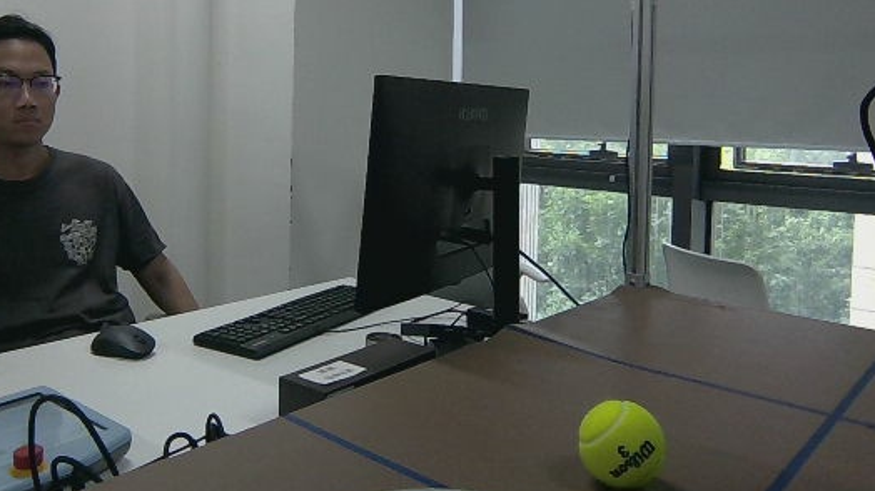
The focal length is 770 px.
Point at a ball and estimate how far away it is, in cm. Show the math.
Pixel: (620, 436)
Edge pixels: (580, 443), (665, 443)
Apparent span = 665 − 580 = 85 px
Physical span ≈ 6.6 cm
Depth = focal length × physical span ÷ apparent span = 770 × 6.6 ÷ 85 = 59.8 cm
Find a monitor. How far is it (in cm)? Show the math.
Pixel: (434, 232)
Edge pixels: (437, 289), (452, 83)
Apparent span = √((452 − 437)² + (289 − 83)²) = 207 px
Physical span ≈ 31.4 cm
Depth = focal length × physical span ÷ apparent span = 770 × 31.4 ÷ 207 = 116.8 cm
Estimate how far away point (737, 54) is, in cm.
241.5
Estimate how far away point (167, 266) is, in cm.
181.0
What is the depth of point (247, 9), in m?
2.481
